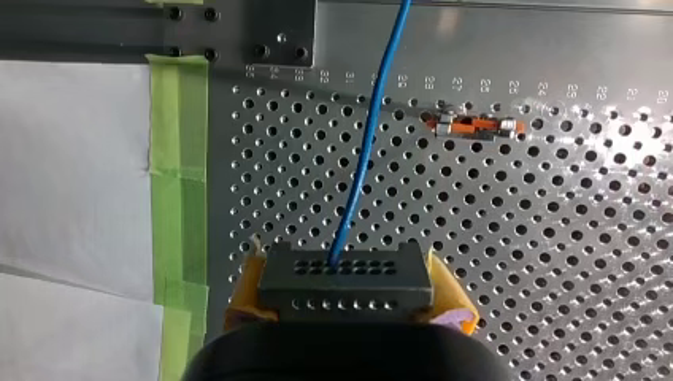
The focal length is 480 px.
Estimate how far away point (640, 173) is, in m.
0.345
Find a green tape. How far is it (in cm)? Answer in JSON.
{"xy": [178, 159], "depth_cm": 40.1}
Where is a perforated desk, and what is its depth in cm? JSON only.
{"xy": [556, 262], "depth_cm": 36.7}
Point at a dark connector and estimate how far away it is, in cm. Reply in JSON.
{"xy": [346, 286], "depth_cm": 11.1}
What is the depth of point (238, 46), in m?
0.373
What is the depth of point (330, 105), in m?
0.371
